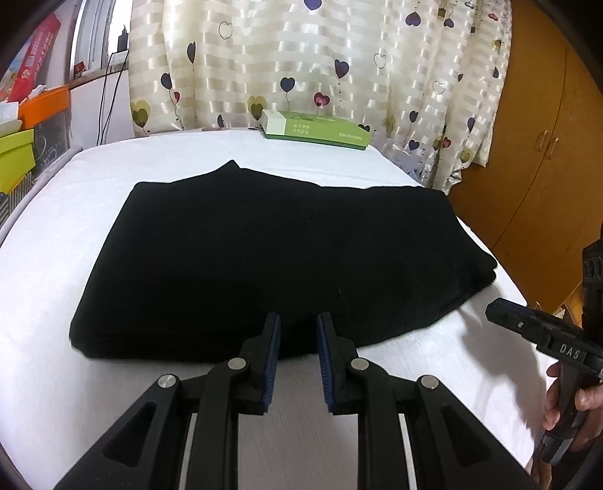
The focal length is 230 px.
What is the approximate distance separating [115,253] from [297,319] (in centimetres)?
15.9

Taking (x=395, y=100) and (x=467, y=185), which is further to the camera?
(x=467, y=185)

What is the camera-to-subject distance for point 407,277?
19.1 centimetres

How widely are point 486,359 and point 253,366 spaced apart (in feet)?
0.70

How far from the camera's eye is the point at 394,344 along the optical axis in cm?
15.5

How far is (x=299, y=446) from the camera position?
9.9 cm

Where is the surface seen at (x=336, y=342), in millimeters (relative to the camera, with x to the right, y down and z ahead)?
(16, 34, 93)

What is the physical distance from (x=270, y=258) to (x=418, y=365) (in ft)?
0.46

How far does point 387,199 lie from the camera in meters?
0.27

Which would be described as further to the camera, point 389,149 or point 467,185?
point 467,185

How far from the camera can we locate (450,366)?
0.14m

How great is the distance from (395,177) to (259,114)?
1.359ft

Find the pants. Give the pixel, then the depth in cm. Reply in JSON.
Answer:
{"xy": [264, 256], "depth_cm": 17.8}

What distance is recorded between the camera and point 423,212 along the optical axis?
26.2cm

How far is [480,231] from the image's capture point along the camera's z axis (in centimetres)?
73.3

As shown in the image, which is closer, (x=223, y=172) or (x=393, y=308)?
(x=393, y=308)

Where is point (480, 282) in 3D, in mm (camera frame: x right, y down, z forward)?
(210, 26, 206)

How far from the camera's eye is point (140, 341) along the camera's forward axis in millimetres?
115
